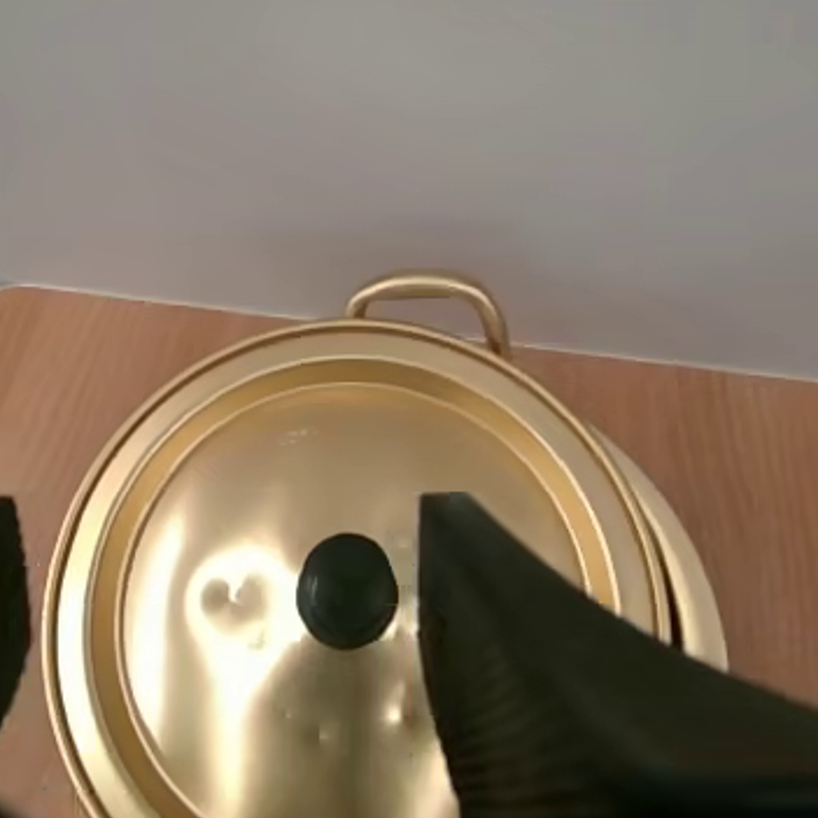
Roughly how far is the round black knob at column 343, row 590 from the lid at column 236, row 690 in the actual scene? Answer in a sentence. A string stretched from the round black knob at column 343, row 590 to the lid at column 236, row 690 would measure 4.2 centimeters.
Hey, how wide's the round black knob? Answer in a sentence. The round black knob is approximately 2.6 centimeters in width.
